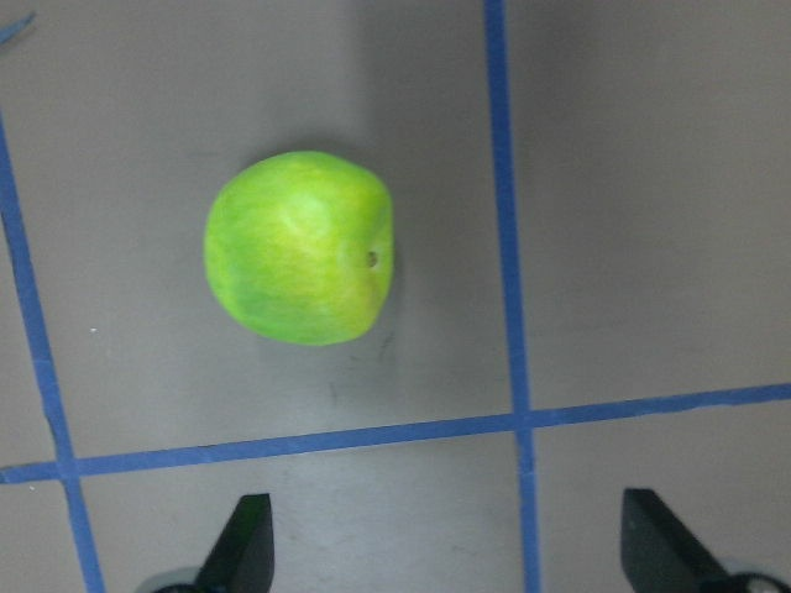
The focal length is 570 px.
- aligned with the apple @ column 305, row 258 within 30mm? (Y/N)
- N
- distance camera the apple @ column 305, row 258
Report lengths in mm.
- 220mm
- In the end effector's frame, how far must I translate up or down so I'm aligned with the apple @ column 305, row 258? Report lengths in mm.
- up by 66mm
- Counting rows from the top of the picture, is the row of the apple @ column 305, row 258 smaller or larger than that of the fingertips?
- smaller
